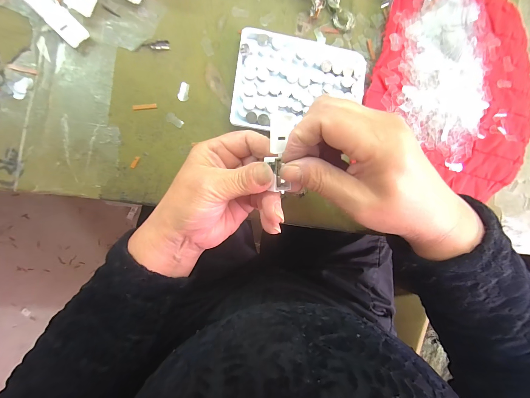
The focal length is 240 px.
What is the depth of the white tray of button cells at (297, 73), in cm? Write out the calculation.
Edge pixels: (235, 79), (365, 79)
Real span ≈ 13.2 cm
Apparent span = 365 − 235 = 130 px
Depth = focal length × real span ÷ apparent span = 240 × 13.2 ÷ 130 = 24.4 cm
